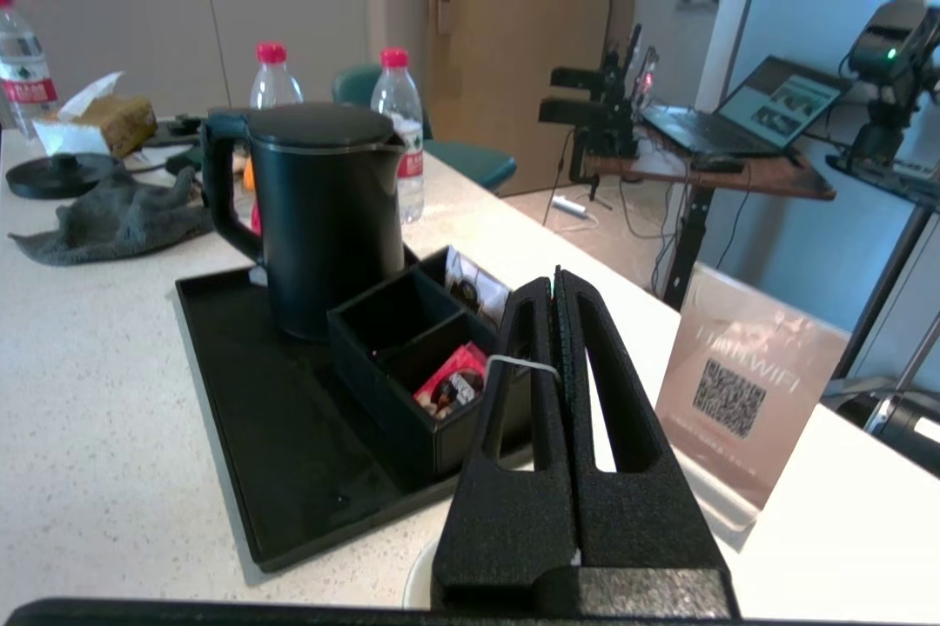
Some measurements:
### Could you tell me the width of the QR sign?
A) 4 cm B) 7 cm
A) 4 cm

### ok so the small white tag at pixel (929,429) and the QR sign, which one is further away from the camera in this shot
A) the QR sign B) the small white tag
B) the small white tag

### For this image, determine the depth of the matte black kettle.
A) 26 cm B) 44 cm C) 15 cm D) 9 cm
B) 44 cm

### Please compute the straight-line distance between the QR sign at pixel (728,396) and the small white tag at pixel (929,429).
A) 81 cm B) 43 cm C) 151 cm D) 283 cm
A) 81 cm

